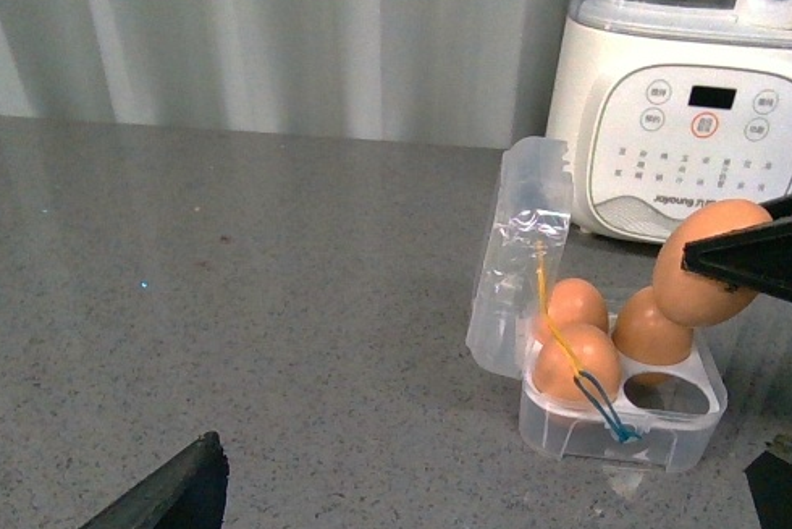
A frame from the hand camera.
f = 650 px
[request] I need to center on the egg at (692,300). Shift left or right?
[reply] Right
[request] How far away along the pointing direction is the egg at (692,300) from the gripper fingertips? Roughly is fine.
[reply] 17 cm
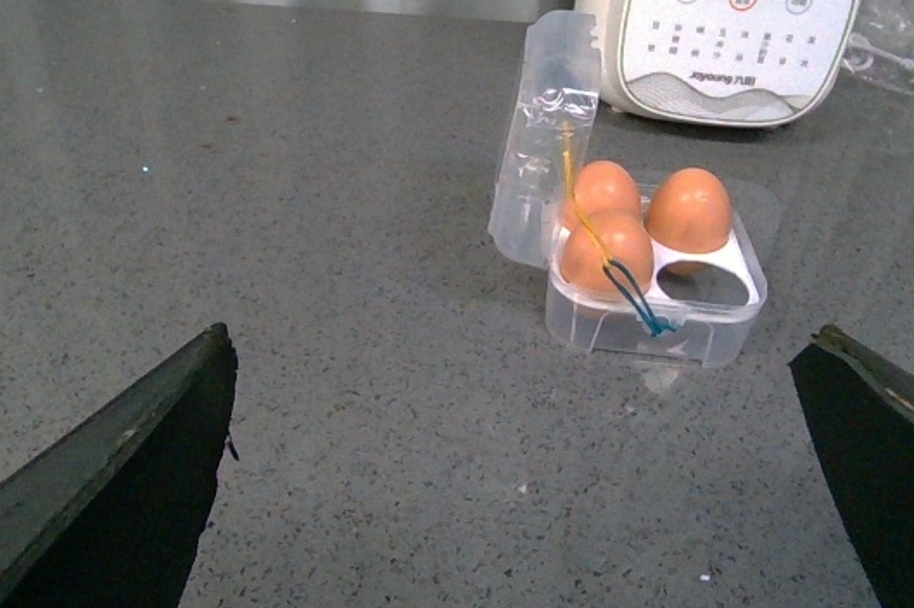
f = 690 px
[request] I need to center on the egg at (690,213). Shift left or right?
[reply] Right
[request] How far away along the pointing direction is the egg at (690,213) from the gripper fingertips? Roughly is fine.
[reply] 21 cm
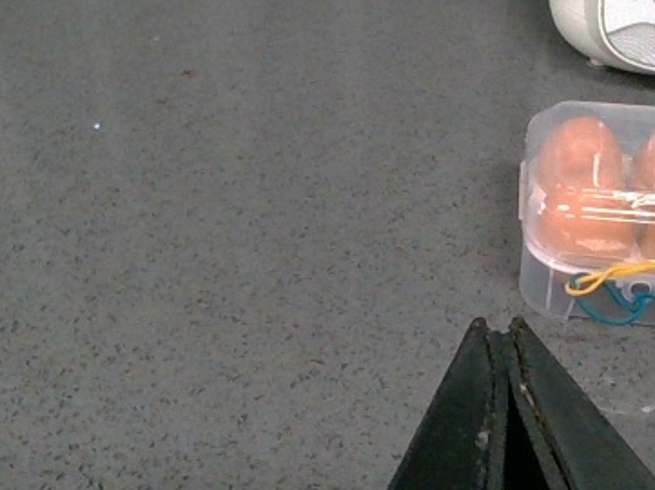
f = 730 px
[request] I need to center on the box at (637,204). Shift left or right?
[reply] Right
[request] How far away along the pointing direction is the box at (637,204) from the gripper fingertips? Roughly is fine.
[reply] 18 cm
